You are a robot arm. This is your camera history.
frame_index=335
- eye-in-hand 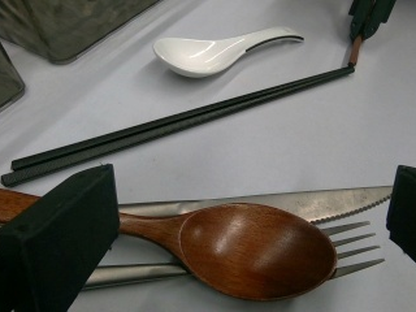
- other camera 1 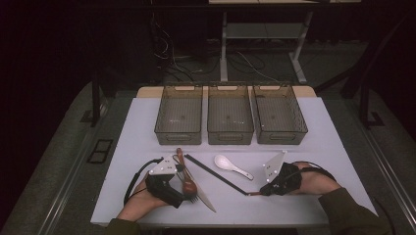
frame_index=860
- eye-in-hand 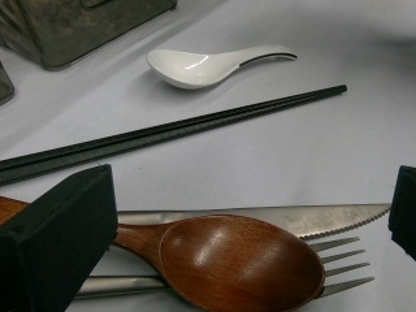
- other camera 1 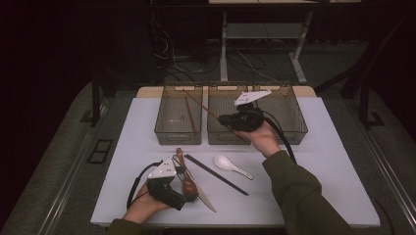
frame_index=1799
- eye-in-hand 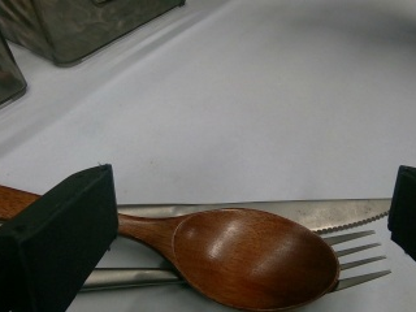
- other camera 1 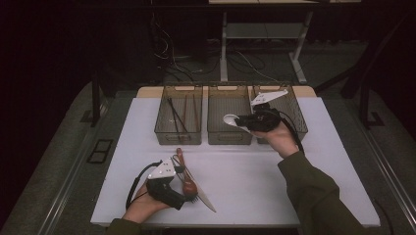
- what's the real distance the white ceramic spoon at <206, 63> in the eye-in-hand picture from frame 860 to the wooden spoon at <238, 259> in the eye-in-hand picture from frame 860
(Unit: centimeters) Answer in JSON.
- {"result_cm": 14.5}
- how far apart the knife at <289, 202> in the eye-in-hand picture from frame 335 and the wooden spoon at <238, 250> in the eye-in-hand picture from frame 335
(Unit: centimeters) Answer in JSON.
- {"result_cm": 4.4}
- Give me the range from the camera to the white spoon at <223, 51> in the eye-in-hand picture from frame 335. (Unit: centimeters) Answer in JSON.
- {"result_cm": 20.5}
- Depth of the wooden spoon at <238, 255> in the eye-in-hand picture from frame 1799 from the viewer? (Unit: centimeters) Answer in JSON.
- {"result_cm": 11.4}
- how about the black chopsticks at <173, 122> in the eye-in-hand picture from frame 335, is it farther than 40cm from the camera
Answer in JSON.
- {"result": false}
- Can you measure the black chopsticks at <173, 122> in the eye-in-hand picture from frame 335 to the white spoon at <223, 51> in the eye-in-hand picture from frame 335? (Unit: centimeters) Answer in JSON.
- {"result_cm": 7.2}
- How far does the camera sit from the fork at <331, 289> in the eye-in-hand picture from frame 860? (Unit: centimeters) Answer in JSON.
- {"result_cm": 12.2}
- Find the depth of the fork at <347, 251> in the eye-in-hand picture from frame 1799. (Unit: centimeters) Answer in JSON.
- {"result_cm": 13.0}
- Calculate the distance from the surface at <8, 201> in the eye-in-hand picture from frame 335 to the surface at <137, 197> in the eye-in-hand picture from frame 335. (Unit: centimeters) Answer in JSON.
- {"result_cm": 5.4}
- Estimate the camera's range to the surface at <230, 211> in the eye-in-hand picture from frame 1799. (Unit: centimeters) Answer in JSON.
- {"result_cm": 12.5}
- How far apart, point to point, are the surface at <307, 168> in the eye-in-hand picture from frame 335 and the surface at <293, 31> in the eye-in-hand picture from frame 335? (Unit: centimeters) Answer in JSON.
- {"result_cm": 13.0}
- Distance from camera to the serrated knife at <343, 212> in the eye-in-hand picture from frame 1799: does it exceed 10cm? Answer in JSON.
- {"result": true}
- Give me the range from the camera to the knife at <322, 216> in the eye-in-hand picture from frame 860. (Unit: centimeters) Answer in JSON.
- {"result_cm": 14.5}
